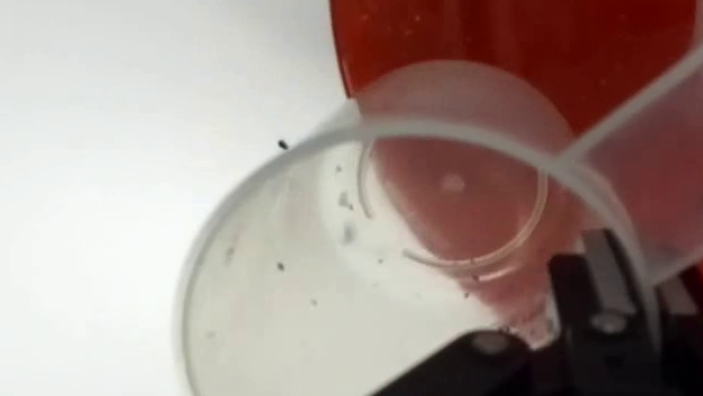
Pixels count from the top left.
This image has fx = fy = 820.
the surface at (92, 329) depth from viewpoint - 32.6 centimeters
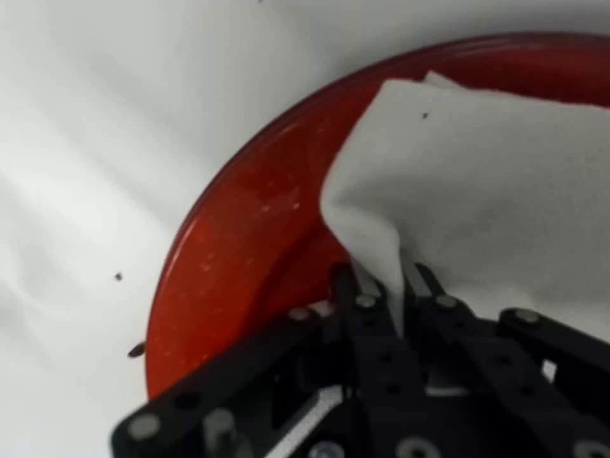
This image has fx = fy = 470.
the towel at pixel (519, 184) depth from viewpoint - 15.6 centimeters
